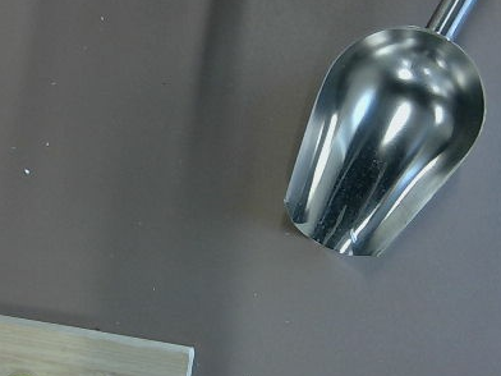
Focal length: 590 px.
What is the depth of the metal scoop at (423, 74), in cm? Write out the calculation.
Actual size ≈ 8.3 cm
Opposite edges: (376, 33), (481, 125)
Size in the image = √((481 − 376)² + (125 − 33)²) = 140 px
Distance = focal length × actual size / size in the image = 590 × 8.3 / 140 = 35.0 cm
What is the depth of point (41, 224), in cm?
40.5
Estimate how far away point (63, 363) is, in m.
0.377
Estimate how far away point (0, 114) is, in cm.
41.7
